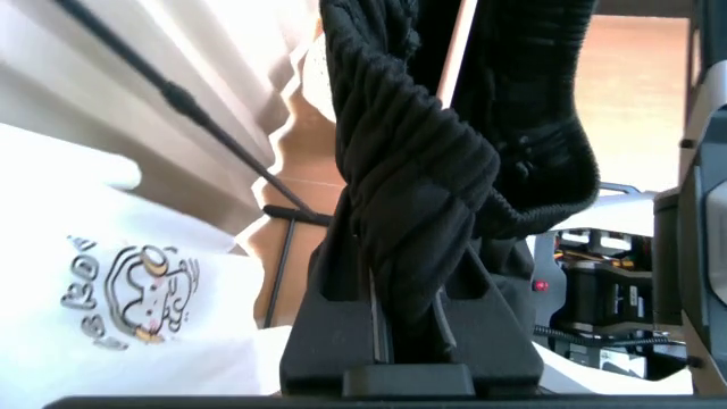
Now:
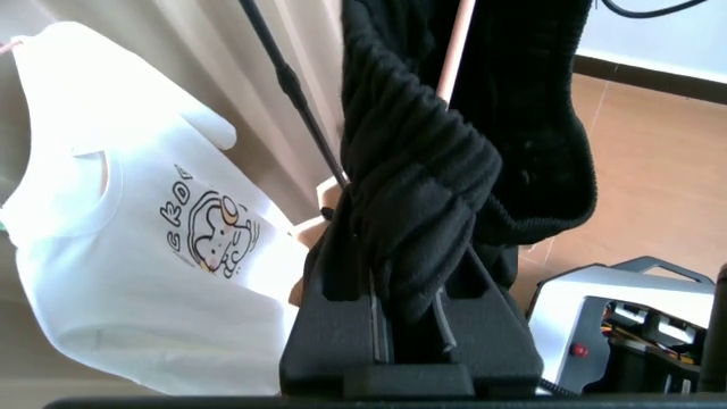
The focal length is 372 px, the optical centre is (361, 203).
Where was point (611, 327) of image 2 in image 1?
[562, 252]
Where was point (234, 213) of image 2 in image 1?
[162, 261]
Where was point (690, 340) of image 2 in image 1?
[628, 246]
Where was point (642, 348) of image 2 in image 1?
[591, 266]
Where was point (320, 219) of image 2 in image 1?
[266, 219]
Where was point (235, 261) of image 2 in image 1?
[180, 309]
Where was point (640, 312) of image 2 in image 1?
[583, 233]
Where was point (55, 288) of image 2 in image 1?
out of view
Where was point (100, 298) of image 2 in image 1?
out of view
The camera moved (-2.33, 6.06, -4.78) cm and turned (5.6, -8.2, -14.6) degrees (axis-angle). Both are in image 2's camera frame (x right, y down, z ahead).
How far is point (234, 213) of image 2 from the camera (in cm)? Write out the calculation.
Same point in image 1: (162, 261)
Lens distortion: small
Corrected for the turn = (162, 261) rotated by (-5.6, 8.2, 14.6) degrees = (211, 250)
Parallax in y = 250 - 213 = 37 px
Pixels from centre = 250 - 203 = 47 px
Depth = (focal length · move down - pixels from centre · move ahead) / parallax = (372 · 6.06 - 47 · (-4.78)) / 37 = (2254.32 - (-224.66)) / 37 = 2478.98 / 37 = 67.0 cm
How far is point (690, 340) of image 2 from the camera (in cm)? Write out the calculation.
Same point in image 1: (628, 246)
Lens distortion: small
Corrected for the turn = (628, 246) rotated by (-5.6, 8.2, 14.6) degrees = (699, 375)
Parallax in y = 375 - 340 = 35 px
Pixels from centre = 375 - 203 = 172 px
Depth = (focal length · move down - pixels from centre · move ahead) / parallax = (372 · 6.06 - 172 · (-4.78)) / 35 = (2254.32 - (-822.16)) / 35 = 3076.48 / 35 = 87.9 cm
